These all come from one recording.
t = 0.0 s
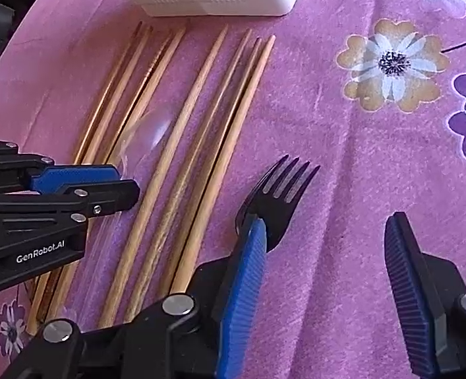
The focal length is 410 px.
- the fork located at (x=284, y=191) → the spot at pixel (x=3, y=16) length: 14.7 centimetres.
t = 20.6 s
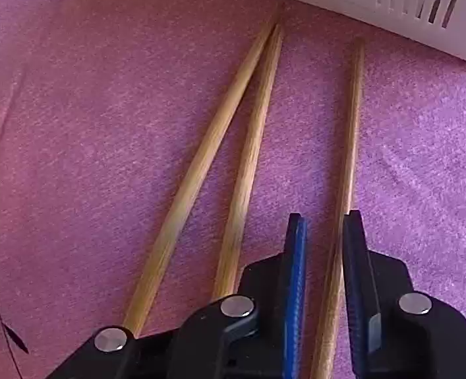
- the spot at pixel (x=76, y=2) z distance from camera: 18.6 centimetres.
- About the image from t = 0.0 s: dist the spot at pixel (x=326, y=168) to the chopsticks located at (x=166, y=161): 9.7 centimetres.
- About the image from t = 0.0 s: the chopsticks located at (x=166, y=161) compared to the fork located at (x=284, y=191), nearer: The fork.
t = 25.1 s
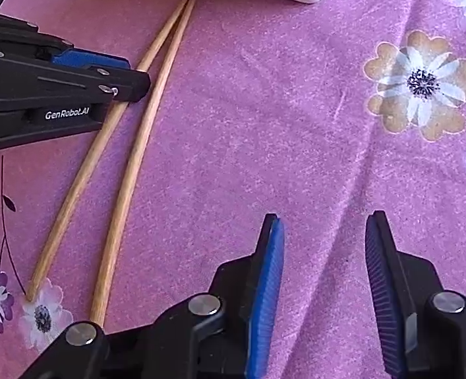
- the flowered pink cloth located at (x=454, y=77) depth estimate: 18.7 centimetres.
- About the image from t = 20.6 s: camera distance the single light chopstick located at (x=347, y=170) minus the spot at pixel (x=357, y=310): 5.3 centimetres.
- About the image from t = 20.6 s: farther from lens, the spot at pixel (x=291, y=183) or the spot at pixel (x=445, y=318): The spot at pixel (x=291, y=183).
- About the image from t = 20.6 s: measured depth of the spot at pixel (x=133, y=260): 16.2 centimetres.
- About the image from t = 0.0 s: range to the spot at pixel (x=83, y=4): 37.3 centimetres.
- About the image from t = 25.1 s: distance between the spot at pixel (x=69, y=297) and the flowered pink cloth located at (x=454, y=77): 25.9 centimetres.
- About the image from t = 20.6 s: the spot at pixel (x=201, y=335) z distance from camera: 7.9 centimetres.
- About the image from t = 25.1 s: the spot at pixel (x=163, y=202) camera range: 22.6 centimetres.
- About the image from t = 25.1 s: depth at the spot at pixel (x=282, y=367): 18.5 centimetres.
